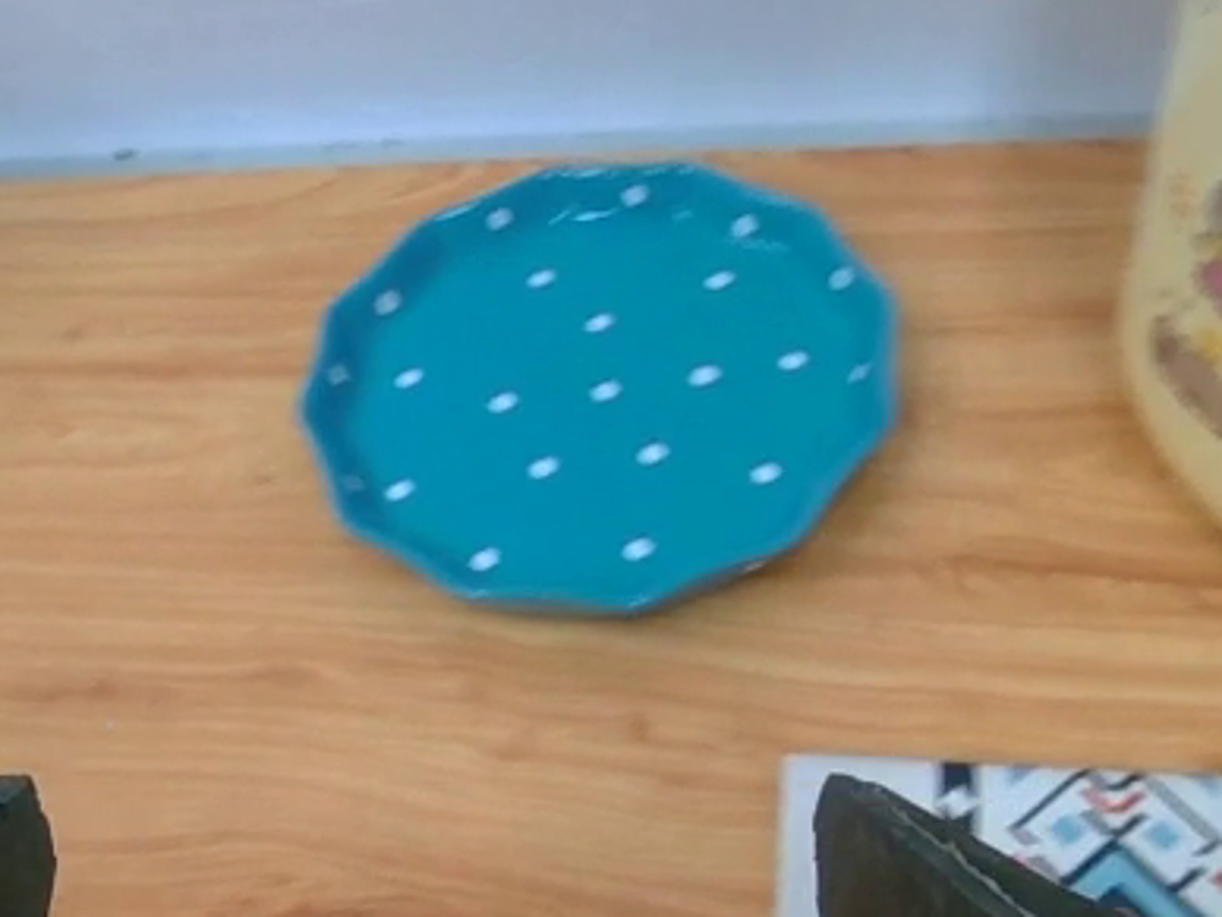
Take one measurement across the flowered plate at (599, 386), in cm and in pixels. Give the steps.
Real span: about 19.3 cm
Edge pixels: (307, 389), (889, 389)
Apparent span = 889 - 307 = 582 px
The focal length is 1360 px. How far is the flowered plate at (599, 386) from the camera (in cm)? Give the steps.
Depth = focal length * real span / apparent span = 1360 * 19.3 / 582 = 45.1 cm
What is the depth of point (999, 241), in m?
0.476
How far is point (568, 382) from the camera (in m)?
0.466
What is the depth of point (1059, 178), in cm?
48.8
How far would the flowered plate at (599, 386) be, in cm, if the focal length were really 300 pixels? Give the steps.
Depth = focal length * real span / apparent span = 300 * 19.3 / 582 = 9.9 cm
